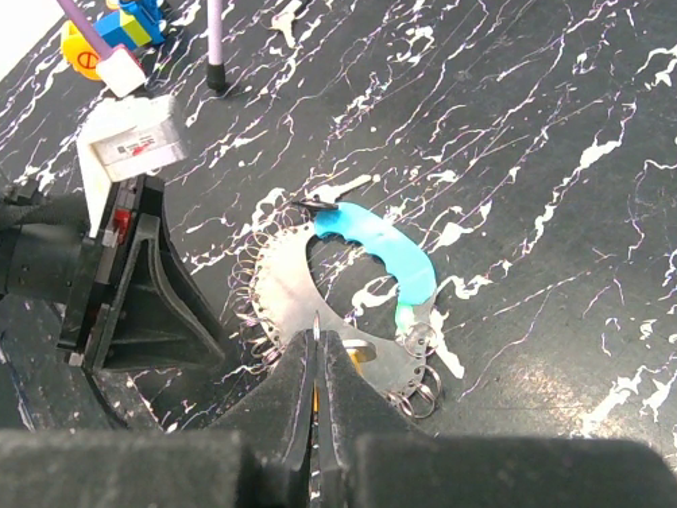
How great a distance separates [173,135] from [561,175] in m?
0.256

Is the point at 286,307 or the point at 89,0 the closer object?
the point at 286,307

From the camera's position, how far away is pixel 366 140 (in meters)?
0.442

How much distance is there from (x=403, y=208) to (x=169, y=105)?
19.8 centimetres

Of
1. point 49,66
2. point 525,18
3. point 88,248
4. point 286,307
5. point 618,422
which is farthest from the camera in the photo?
point 49,66

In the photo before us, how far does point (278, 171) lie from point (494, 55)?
20.0 centimetres

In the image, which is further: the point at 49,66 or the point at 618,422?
the point at 49,66

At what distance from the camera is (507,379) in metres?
0.321

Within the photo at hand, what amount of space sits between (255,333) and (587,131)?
0.914 feet

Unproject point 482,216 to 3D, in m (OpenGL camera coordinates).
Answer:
(0.100, 0.026, -0.373)

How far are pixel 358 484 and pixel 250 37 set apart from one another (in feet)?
1.913

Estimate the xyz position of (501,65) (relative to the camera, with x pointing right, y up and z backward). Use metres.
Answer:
(0.127, 0.148, -0.423)

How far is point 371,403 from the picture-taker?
9.2cm

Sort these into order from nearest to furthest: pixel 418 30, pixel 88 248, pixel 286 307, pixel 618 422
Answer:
pixel 88 248
pixel 618 422
pixel 286 307
pixel 418 30

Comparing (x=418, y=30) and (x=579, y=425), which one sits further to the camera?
(x=418, y=30)

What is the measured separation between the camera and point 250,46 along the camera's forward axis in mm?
552

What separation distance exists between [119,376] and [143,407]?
4.2cm

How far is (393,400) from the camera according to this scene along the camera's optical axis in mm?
336

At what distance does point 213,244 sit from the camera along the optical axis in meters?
0.456

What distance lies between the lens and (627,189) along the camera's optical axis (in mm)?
344

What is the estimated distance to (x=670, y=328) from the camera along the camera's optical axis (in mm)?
300

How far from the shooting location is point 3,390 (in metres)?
0.480

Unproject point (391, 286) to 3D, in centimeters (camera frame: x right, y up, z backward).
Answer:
(3.8, -2.3, -37.7)
